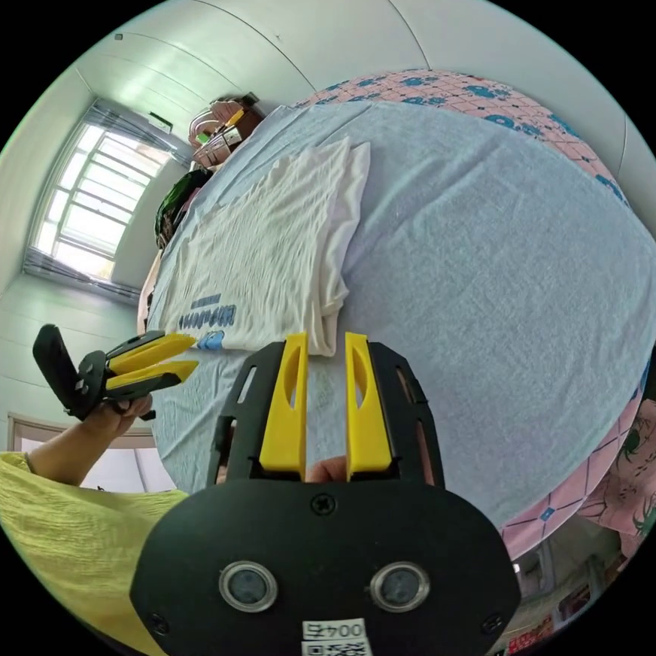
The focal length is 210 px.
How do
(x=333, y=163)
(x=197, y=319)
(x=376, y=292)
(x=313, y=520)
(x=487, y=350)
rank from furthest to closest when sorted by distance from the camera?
(x=197, y=319), (x=333, y=163), (x=376, y=292), (x=487, y=350), (x=313, y=520)

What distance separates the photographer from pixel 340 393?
20.2cm

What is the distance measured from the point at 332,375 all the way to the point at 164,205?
208.0cm

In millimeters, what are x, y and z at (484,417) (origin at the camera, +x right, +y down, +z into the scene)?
(126, 68, 129)

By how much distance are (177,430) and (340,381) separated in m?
0.452

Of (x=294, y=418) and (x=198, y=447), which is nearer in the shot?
(x=294, y=418)

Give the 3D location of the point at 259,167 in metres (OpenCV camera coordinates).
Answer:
(-0.188, -0.446, 0.471)

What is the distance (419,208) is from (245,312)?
0.272 m

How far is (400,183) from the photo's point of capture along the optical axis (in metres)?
0.222

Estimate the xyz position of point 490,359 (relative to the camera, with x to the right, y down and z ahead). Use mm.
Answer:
(132, 23, 138)

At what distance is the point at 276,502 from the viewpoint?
0.135 ft

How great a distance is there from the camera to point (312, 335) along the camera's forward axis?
20.8 cm

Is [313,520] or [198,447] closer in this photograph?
[313,520]

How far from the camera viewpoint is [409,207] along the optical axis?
0.208m

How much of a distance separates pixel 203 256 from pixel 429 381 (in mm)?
546

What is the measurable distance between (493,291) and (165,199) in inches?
85.67

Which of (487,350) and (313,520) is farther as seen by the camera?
(487,350)

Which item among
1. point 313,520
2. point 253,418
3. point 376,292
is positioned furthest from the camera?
point 376,292

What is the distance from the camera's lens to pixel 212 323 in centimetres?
35.4

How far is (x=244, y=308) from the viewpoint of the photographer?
0.309 metres

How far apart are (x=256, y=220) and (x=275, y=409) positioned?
39.5 cm

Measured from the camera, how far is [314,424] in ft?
0.683

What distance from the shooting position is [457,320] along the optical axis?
0.160 m
